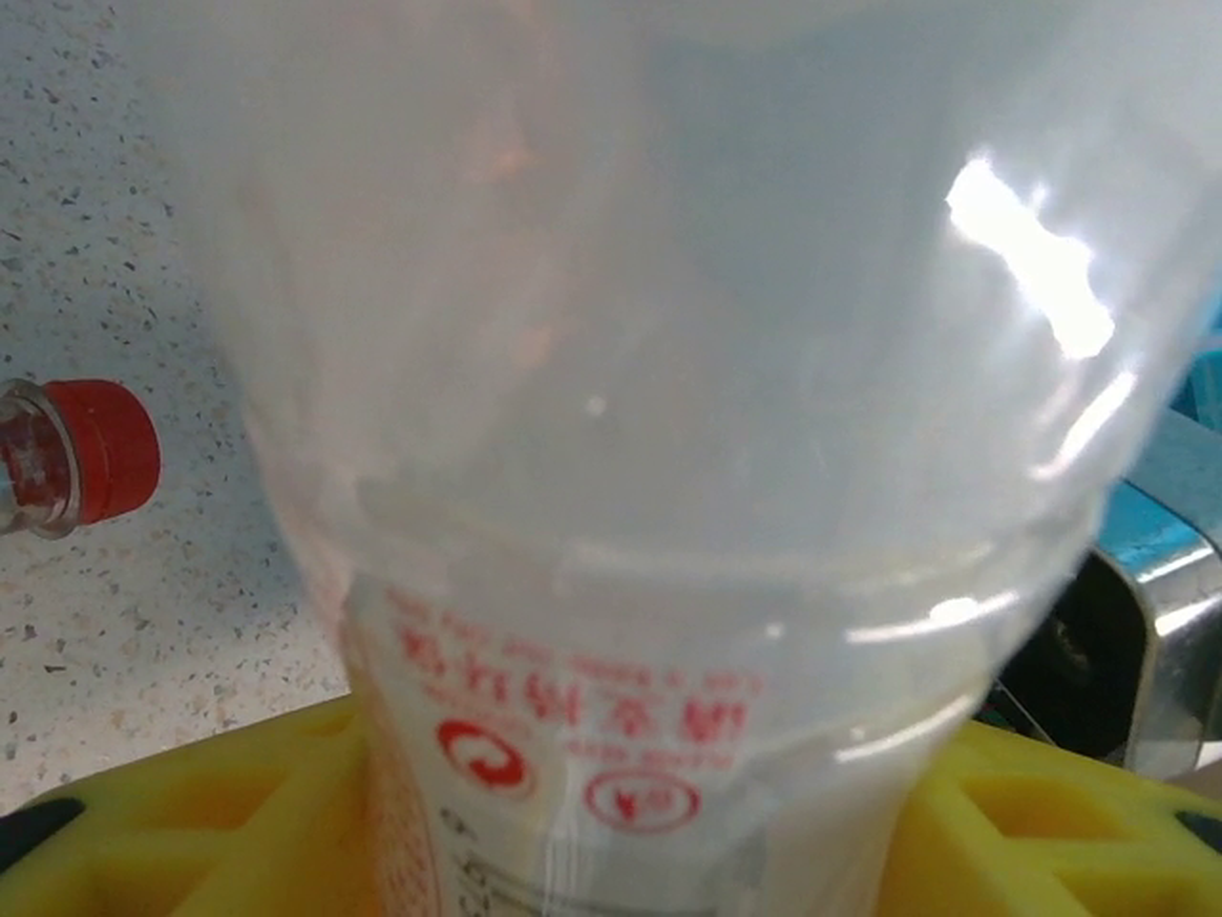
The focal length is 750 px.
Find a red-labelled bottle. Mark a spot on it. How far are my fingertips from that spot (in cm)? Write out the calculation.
Where the fingertips would meet: pixel (621, 730), depth ≈ 9.3 cm
Red-labelled bottle: pixel (79, 440), depth ≈ 14.3 cm
Forward = object depth − fingertip depth = 14.3 − 9.3 = 5.0 cm
Right of the fingertips ≈ -10.4 cm
Down from the fingertips ≈ -3.8 cm
Distance = √(forward² + right² + down²) = √(5.0² + (-10.4)² + (-3.8)²) = 12.1 cm
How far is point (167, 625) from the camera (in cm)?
19.3
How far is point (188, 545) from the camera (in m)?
0.20
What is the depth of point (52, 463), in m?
0.14
